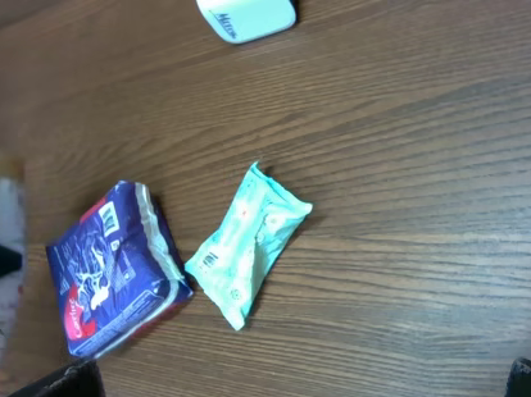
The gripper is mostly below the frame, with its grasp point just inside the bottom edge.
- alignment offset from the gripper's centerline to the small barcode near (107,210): 18.7 cm left / 7.8 cm down
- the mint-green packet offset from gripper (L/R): 6.4 cm left
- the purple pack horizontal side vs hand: left
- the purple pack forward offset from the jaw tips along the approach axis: 25.1 cm
